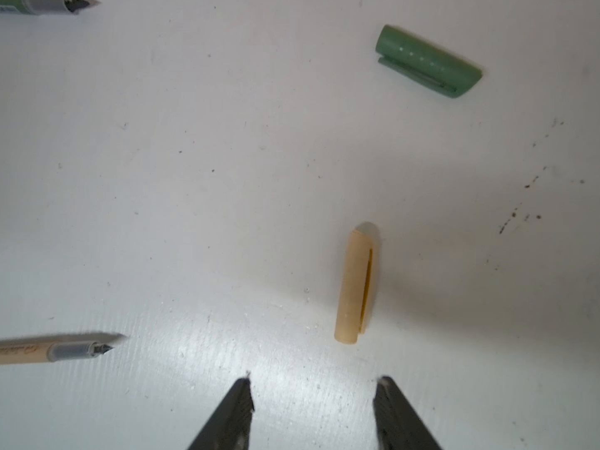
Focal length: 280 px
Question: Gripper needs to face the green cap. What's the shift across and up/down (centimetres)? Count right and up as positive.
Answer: [7.1, 9.3]

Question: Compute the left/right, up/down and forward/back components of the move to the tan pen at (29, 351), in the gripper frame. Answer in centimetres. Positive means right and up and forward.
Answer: [-17.9, -5.5, 6.8]

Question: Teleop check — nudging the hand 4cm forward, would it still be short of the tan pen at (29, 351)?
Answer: yes

